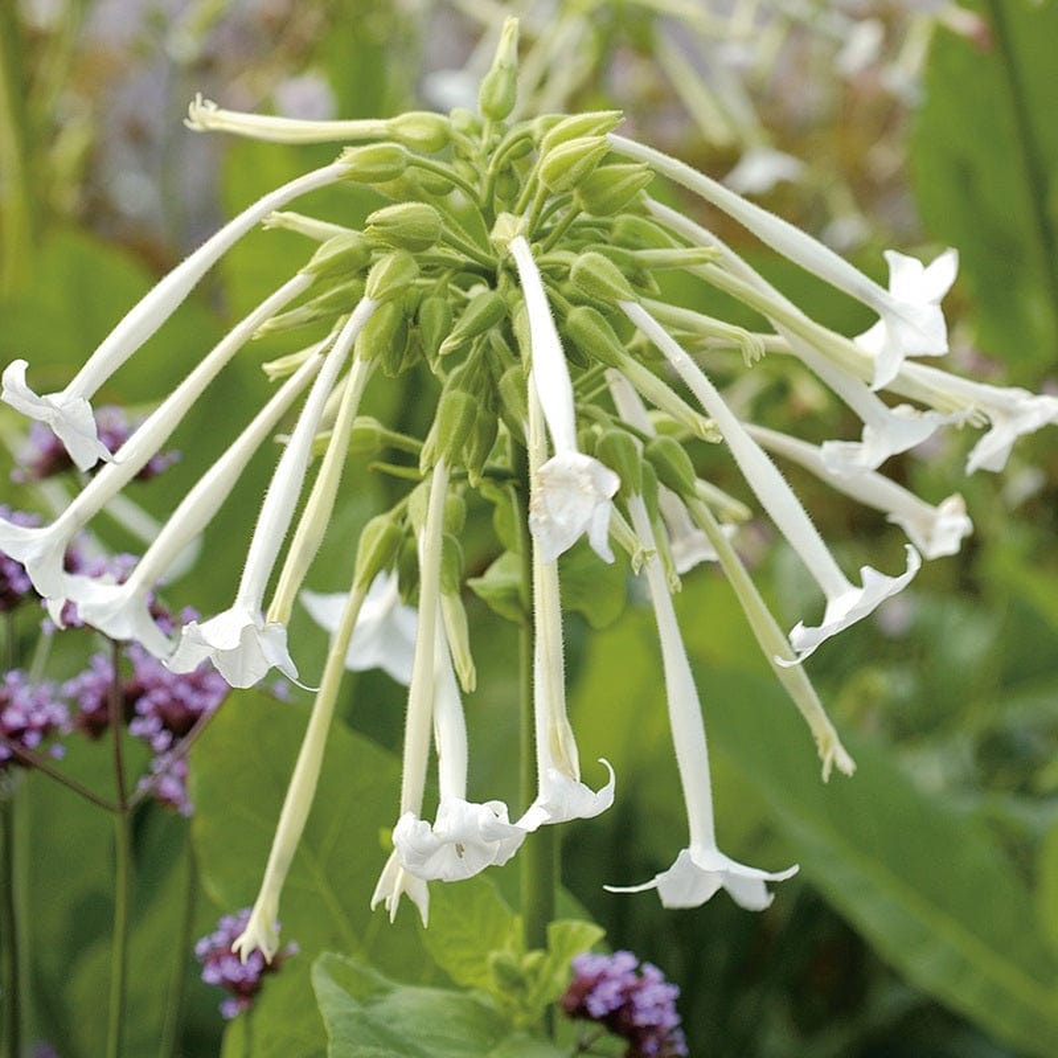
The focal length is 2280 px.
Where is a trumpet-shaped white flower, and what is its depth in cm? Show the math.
Position in the image: (693, 766)
Endpoints: (638, 496), (713, 893)
Apparent size = √((713 − 638)² + (893 − 496)²) = 404 px
Physical size ≈ 7.2 cm
Distance from the camera = focal length × physical size ÷ apparent size = 2280 × 7.2 ÷ 404 = 40.6 cm
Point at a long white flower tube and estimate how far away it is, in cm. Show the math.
Position in the image: (419, 697)
Endpoints: (392, 919), (439, 459)
Apparent size = √((439 − 392)² + (919 − 459)²) = 462 px
Physical size ≈ 7.9 cm
Distance from the camera = focal length × physical size ÷ apparent size = 2280 × 7.9 ÷ 462 = 39.0 cm
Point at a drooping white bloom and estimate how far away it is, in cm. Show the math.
Position in the image: (552, 696)
Endpoints: (532, 390), (564, 819)
Apparent size = √((564 − 532)² + (819 − 390)²) = 430 px
Physical size ≈ 7.1 cm
Distance from the camera = focal length × physical size ÷ apparent size = 2280 × 7.1 ÷ 430 = 37.6 cm
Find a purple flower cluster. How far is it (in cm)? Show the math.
Position in the image: (150, 712)
Endpoints: (90, 657), (191, 806)
Apparent size = √((191 − 90)² + (806 − 657)²) = 180 px
Physical size ≈ 3.7 cm
Distance from the camera = focal length × physical size ÷ apparent size = 2280 × 3.7 ÷ 180 = 46.9 cm
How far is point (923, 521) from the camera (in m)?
0.46
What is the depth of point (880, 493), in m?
0.46
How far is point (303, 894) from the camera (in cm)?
47.1
